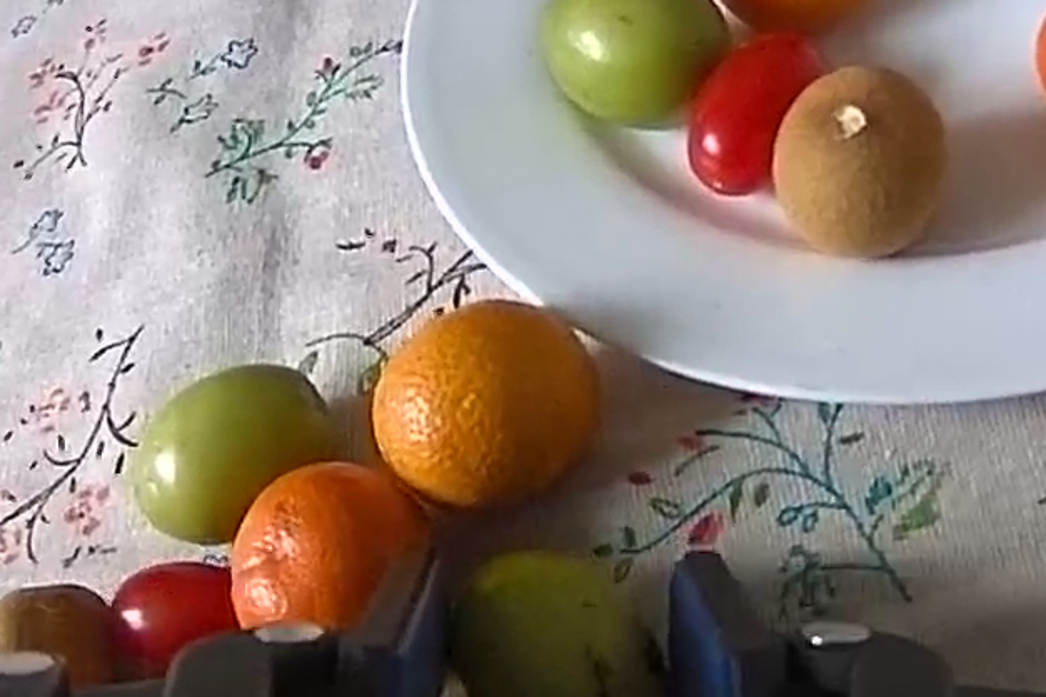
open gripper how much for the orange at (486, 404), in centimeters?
3.3cm
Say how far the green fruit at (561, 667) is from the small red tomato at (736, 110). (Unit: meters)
0.101m
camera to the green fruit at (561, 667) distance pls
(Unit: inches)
5.2in
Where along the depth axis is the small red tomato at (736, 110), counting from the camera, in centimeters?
19.9cm
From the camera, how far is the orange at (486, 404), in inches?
6.8in
